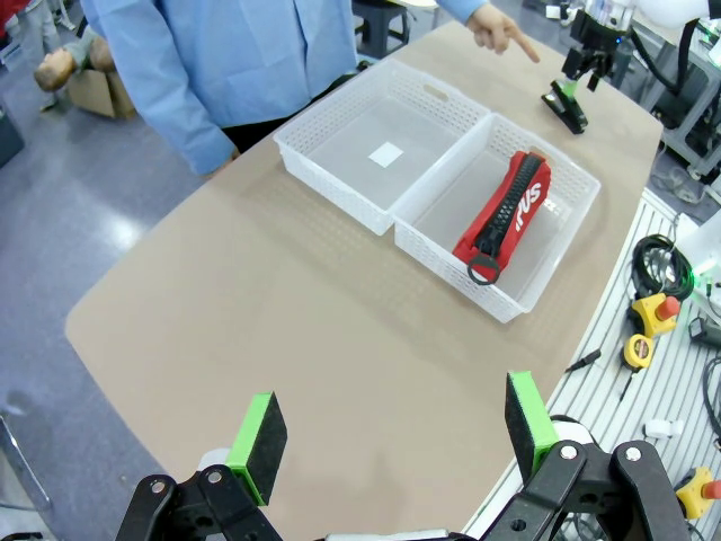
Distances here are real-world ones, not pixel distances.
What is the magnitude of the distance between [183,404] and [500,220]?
464mm

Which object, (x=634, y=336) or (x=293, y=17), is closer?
(x=293, y=17)

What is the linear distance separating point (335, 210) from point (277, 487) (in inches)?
15.44

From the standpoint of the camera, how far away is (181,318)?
0.516 meters

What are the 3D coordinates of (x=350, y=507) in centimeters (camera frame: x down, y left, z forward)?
(26.7, 1.4, 42.4)

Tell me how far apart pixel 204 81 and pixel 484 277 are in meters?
0.549

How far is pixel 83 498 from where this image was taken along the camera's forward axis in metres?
1.116

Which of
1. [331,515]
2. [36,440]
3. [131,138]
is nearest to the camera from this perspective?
[331,515]

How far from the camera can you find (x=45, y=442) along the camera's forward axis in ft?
3.905

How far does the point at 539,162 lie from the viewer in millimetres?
556

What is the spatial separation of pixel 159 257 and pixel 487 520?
2.100 feet

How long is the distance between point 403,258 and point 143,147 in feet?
6.211

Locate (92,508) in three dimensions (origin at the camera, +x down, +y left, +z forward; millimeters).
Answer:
(858, 1001, 1103)

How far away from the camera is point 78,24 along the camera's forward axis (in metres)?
2.639

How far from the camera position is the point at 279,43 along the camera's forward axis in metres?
0.609

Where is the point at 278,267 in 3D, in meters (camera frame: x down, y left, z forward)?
(-0.014, 0.116, 0.557)

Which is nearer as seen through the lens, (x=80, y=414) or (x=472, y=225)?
(x=472, y=225)

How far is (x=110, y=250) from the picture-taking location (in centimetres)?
158.6

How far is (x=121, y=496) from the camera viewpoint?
44.98 inches

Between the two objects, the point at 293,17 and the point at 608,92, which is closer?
the point at 293,17

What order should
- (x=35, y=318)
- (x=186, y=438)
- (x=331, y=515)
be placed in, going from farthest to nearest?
(x=35, y=318)
(x=186, y=438)
(x=331, y=515)

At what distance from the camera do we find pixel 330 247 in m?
0.576

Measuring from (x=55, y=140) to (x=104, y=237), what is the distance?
1016 millimetres
